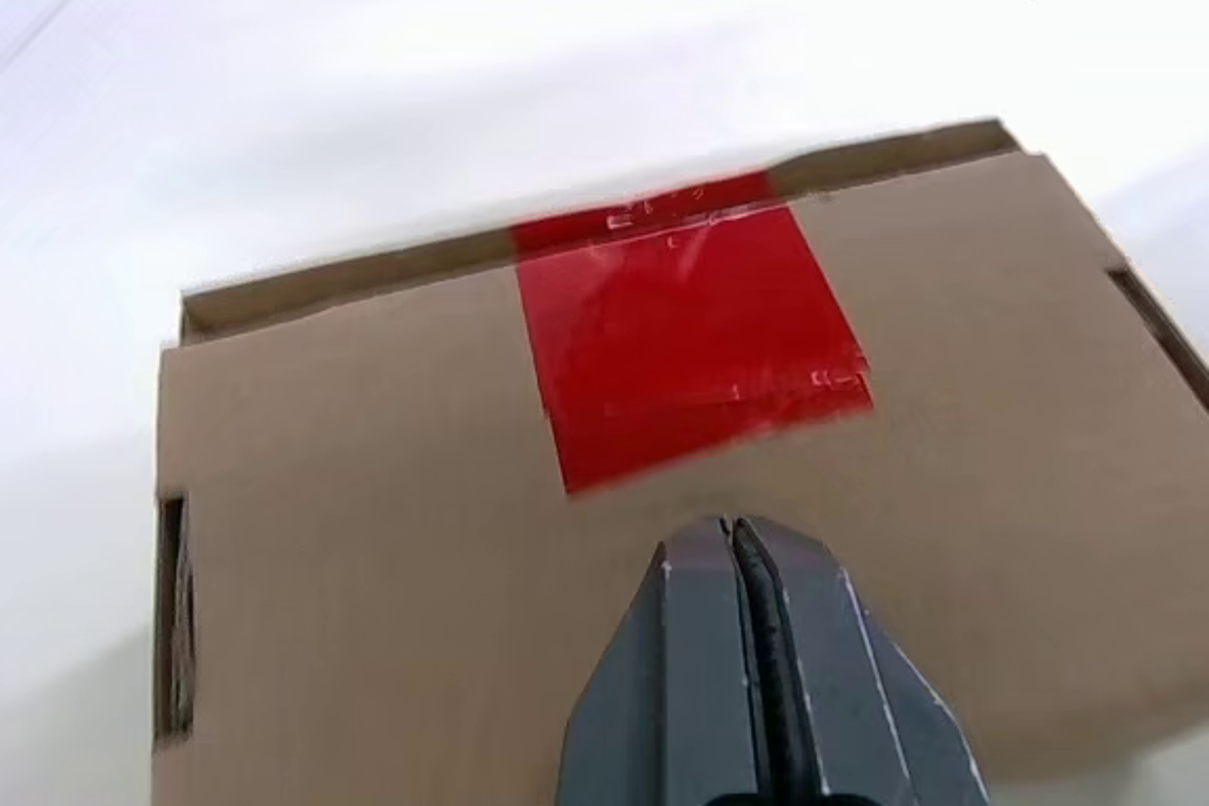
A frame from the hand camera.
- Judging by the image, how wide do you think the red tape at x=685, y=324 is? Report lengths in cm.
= 4.6
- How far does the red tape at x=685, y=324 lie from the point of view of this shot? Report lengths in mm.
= 122
